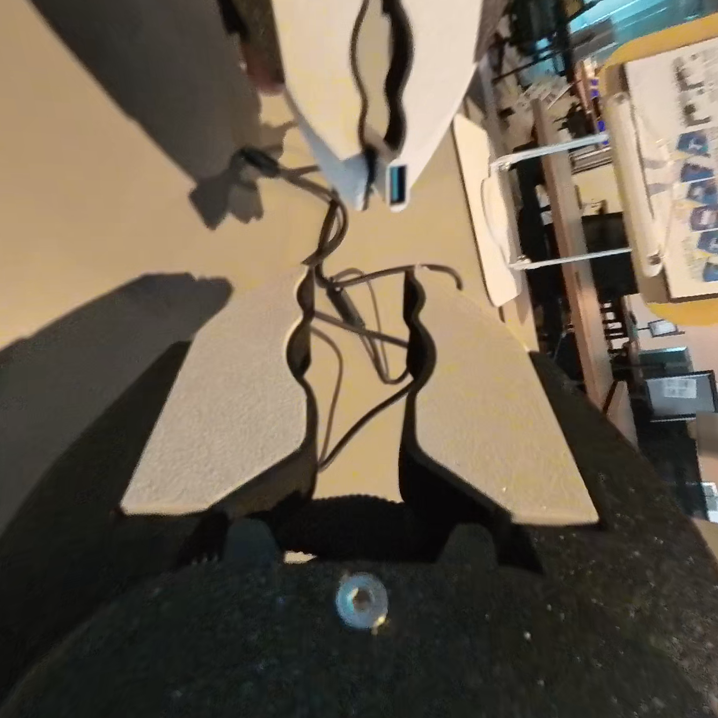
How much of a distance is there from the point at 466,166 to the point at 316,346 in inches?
13.66

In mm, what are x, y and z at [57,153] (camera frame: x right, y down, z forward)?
(-96, -66, 129)

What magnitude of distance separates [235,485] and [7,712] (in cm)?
3.0

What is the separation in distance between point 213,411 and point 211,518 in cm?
2.0

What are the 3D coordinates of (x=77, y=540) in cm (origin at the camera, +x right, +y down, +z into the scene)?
(-3.8, 2.4, 6.3)

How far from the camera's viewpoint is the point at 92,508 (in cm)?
6.6

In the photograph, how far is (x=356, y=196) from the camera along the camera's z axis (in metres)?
0.15

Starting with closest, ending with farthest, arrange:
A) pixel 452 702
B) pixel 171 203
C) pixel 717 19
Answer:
pixel 452 702 → pixel 171 203 → pixel 717 19

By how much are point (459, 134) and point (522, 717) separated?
0.51m

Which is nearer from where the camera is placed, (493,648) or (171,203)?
(493,648)

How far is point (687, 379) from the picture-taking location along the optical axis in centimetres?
224.1

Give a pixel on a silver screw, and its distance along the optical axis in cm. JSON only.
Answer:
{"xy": [361, 602], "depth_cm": 5.8}

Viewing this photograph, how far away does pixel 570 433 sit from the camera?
0.260ft

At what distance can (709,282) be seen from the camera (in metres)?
0.46

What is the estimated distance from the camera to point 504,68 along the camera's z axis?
4.31 meters

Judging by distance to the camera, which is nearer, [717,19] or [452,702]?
[452,702]

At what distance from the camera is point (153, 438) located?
75 mm

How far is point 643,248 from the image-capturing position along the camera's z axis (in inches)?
18.35
